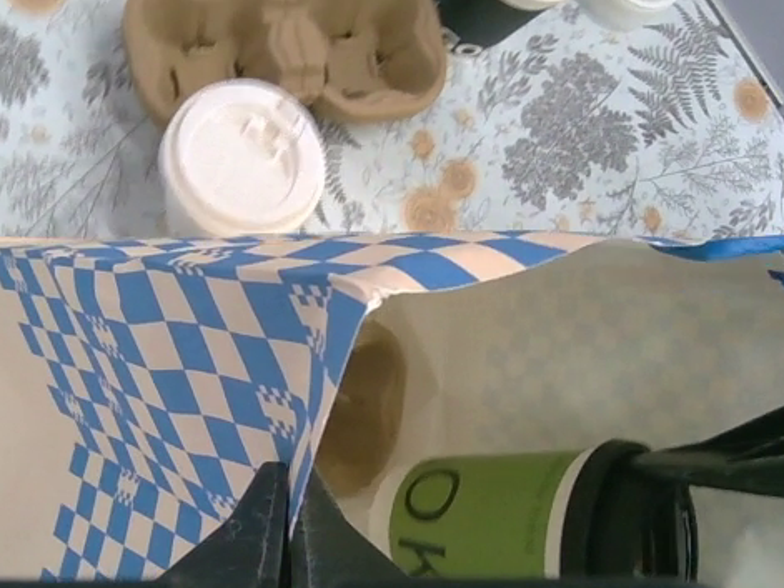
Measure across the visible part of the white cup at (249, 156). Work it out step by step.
True size ≈ 8.8 cm
Edges: (159, 164), (321, 151)
Apparent size = sqrt((321 - 159)^2 + (164 - 151)^2) = 163 px
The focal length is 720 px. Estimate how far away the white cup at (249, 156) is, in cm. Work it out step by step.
Distance from the camera = focal length * true size / apparent size = 720 * 8.8 / 163 = 38.9 cm
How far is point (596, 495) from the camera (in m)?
0.258
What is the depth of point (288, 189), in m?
0.390
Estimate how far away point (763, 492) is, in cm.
22.5
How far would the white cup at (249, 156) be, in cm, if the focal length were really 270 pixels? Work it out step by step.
Distance from the camera = focal length * true size / apparent size = 270 * 8.8 / 163 = 14.6 cm
